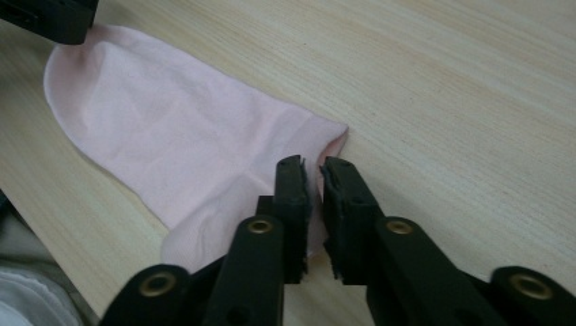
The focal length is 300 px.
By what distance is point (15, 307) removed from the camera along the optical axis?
15.0cm

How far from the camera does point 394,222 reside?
0.07m

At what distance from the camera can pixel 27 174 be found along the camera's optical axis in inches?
6.37

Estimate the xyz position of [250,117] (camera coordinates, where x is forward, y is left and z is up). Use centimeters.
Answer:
(13.4, 1.6, 2.1)

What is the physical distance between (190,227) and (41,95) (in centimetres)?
14.5

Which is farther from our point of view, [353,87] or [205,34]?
[205,34]

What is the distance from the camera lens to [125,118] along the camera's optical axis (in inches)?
5.58

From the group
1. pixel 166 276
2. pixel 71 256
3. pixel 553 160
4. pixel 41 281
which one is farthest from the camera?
pixel 41 281

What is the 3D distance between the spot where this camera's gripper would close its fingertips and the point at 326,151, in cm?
1.6

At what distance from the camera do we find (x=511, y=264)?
113mm

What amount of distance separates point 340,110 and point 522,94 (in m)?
0.08

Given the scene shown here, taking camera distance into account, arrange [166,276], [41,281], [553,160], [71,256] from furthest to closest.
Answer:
[41,281]
[71,256]
[553,160]
[166,276]

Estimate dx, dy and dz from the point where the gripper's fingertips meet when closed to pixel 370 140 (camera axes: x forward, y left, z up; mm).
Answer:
(24, -30, 19)

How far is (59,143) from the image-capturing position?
0.541ft

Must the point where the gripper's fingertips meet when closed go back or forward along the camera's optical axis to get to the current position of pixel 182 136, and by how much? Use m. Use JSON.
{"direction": "forward", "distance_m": 0.021}

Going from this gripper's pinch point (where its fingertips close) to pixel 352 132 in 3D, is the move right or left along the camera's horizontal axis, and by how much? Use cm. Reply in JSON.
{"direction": "right", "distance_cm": 2.2}

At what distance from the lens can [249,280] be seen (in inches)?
2.18

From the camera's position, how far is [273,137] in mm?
125

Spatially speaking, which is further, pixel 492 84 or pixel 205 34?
pixel 205 34

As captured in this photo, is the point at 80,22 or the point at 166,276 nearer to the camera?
the point at 166,276

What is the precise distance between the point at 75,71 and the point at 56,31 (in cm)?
2.2

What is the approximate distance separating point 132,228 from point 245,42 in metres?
0.12

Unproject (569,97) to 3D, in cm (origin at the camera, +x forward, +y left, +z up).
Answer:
(12.8, -12.4, 2.9)

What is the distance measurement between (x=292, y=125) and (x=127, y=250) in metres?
0.10

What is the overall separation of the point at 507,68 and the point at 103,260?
0.691 ft

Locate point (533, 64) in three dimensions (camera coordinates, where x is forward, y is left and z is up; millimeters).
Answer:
(135, -114, 46)

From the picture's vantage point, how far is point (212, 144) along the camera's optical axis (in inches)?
5.08
